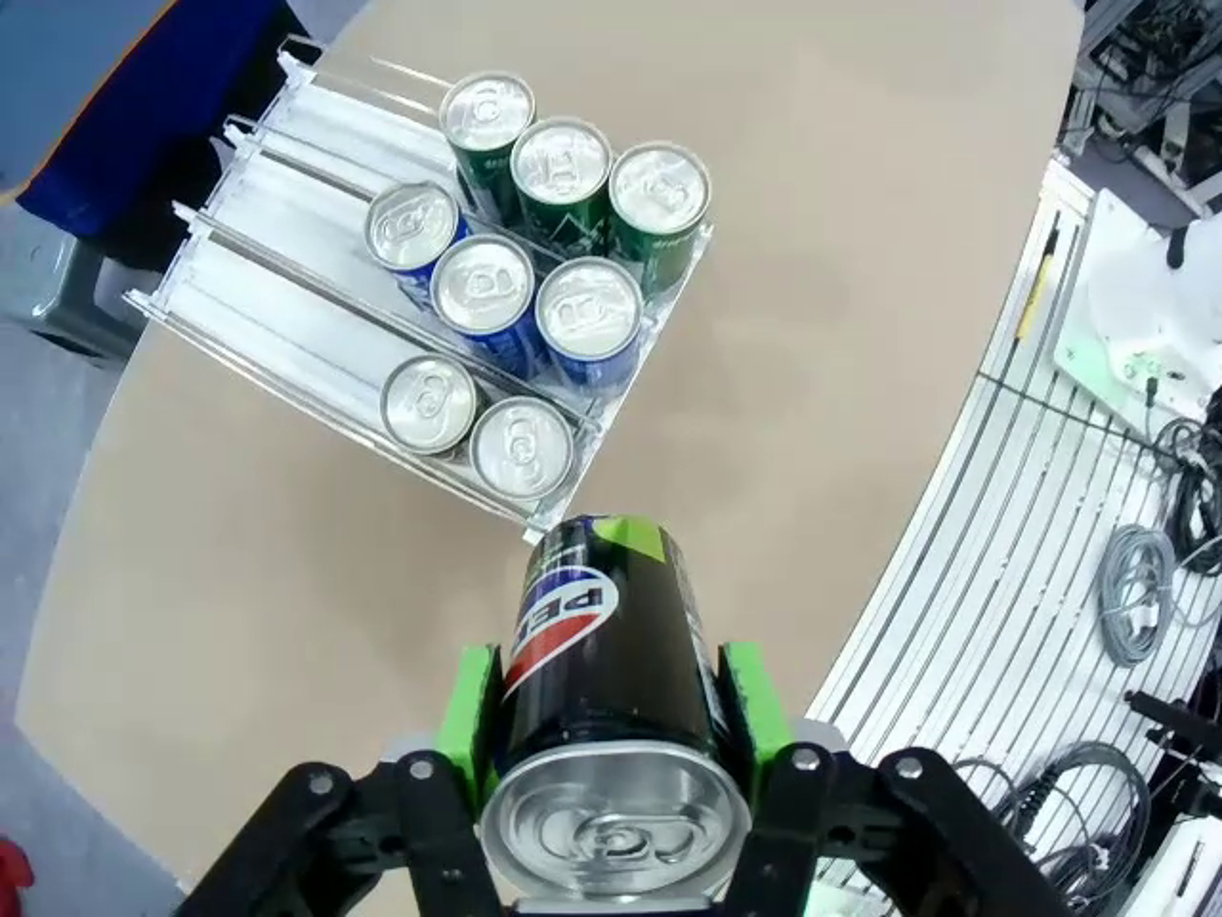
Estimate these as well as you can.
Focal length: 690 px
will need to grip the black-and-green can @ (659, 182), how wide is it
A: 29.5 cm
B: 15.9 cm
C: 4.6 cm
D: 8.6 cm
C
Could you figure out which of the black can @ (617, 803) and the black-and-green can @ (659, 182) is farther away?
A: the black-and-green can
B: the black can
A
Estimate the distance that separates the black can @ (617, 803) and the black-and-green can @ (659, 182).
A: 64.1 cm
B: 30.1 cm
B
